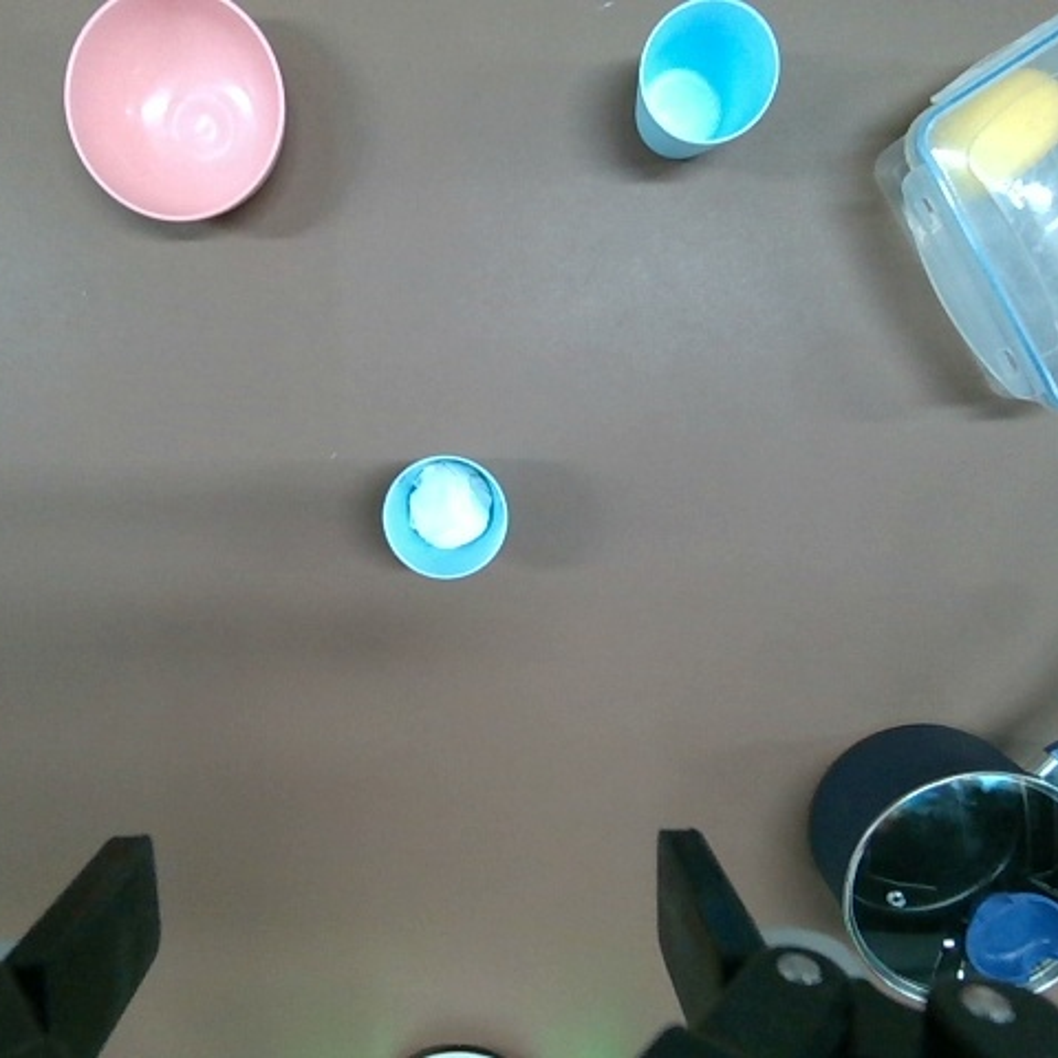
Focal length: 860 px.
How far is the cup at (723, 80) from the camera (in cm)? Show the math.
Real size ~ 8.1 cm
Edge pixels: (640, 80), (776, 80)
Apparent size = 776 - 640 = 136 px
Depth = focal length * real size / apparent size = 860 * 8.1 / 136 = 51.2 cm
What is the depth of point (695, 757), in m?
0.630
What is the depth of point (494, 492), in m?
0.563
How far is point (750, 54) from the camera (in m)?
0.497
